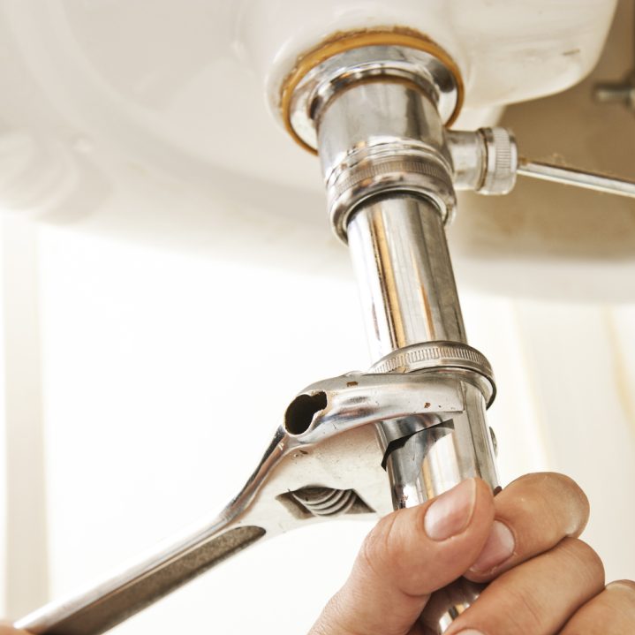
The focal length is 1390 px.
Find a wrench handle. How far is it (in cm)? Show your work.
Location: (139, 585)
Edge pixels: (36, 634), (262, 528)
Apparent size = √((262 - 36)² + (634 - 528)²) = 250 px
Real size ≈ 8.4 cm
Distance from the camera = focal length · real size / apparent size = 1390 · 8.4 / 250 = 46.7 cm
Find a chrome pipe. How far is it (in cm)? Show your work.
Location: (405, 244)
Edge pixels: (366, 49), (448, 487)
Apparent size = √((448 - 366)² + (487 - 49)²) = 446 px
Real size ≈ 14.4 cm
Distance from the camera = focal length · real size / apparent size = 1390 · 14.4 / 446 = 44.9 cm
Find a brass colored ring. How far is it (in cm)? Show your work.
Location: (357, 43)
Edge pixels: (284, 80), (442, 49)
Apparent size = √((442 - 284)² + (80 - 49)²) = 161 px
Real size ≈ 5.5 cm
Distance from the camera = focal length · real size / apparent size = 1390 · 5.5 / 161 = 47.5 cm
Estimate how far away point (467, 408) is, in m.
0.411
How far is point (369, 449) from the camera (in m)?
0.421
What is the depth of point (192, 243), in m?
0.589
